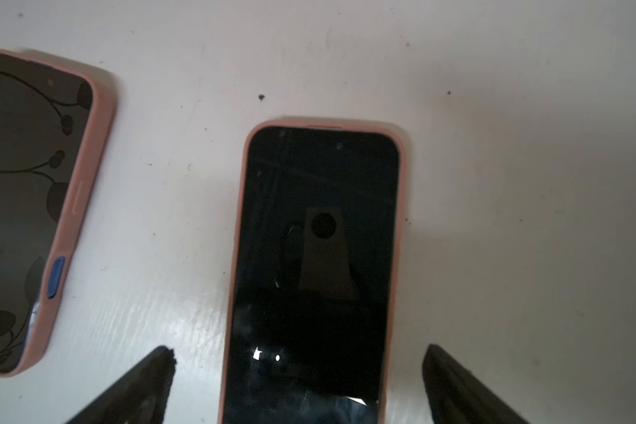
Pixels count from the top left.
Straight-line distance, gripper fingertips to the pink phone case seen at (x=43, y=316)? 13.2 cm.
